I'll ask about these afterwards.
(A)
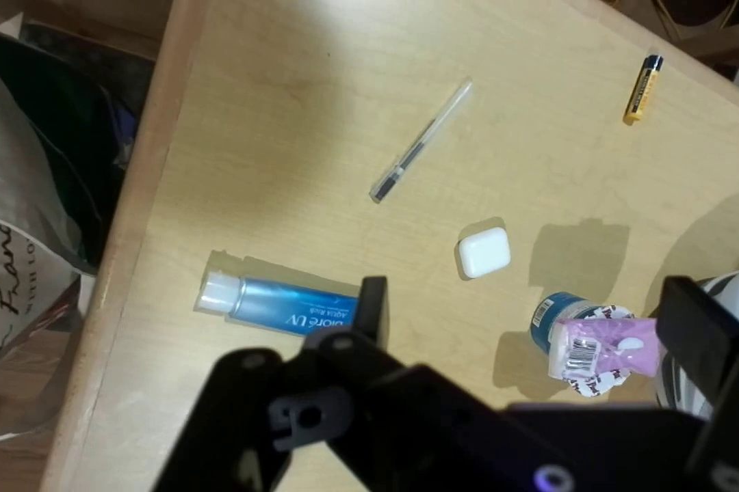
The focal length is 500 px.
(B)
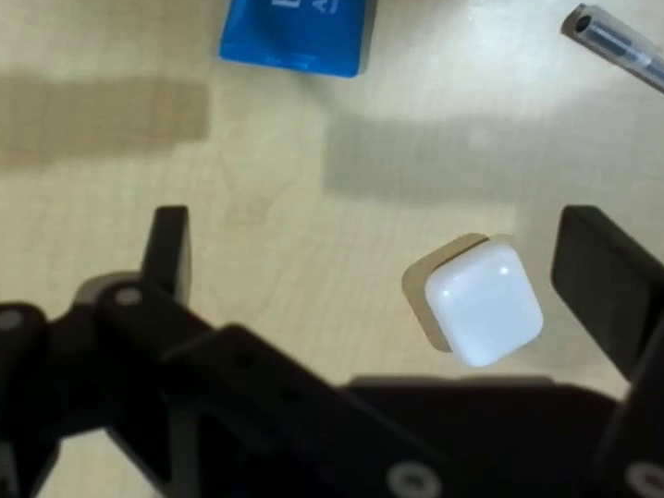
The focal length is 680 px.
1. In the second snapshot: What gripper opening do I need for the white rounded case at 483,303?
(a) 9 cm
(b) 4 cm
b
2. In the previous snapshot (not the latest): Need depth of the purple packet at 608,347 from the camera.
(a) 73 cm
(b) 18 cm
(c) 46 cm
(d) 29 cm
c
